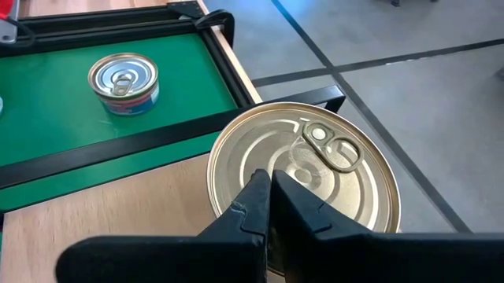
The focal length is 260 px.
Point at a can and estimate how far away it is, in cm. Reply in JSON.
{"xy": [123, 73], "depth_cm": 33.7}
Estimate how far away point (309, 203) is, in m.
0.07
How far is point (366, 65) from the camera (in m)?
1.97
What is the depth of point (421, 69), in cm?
202.4
